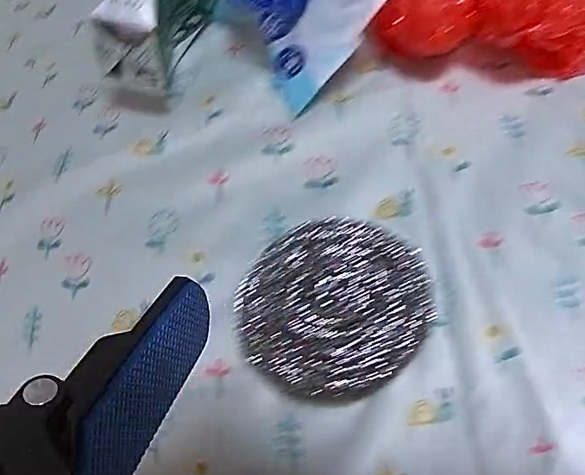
The surface at 368,71 lies at roughly 11.5 in from the camera.
Measured point to point, the surface at 172,203 and the surface at 566,425 are 8.2 in apart.
The surface at 525,124 and the surface at 493,353 are 5.1 in apart.
The distance from the surface at 491,196 to the surface at 368,71 is 4.1 in.
From the viewpoint, the surface at 172,203 is farther than the surface at 155,448 by approximately 2.2 in.
In this image, the depth of the surface at 566,425 is roughly 7.4 in.
